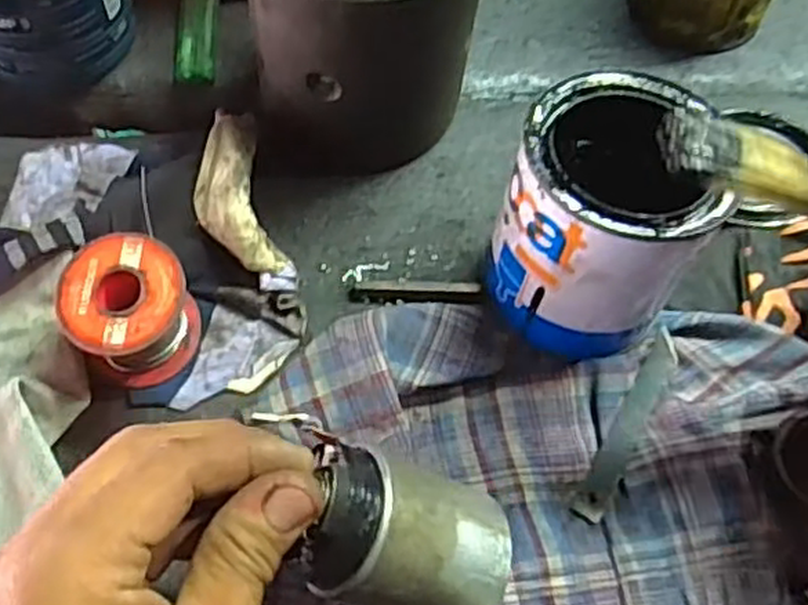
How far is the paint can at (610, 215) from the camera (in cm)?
34.7
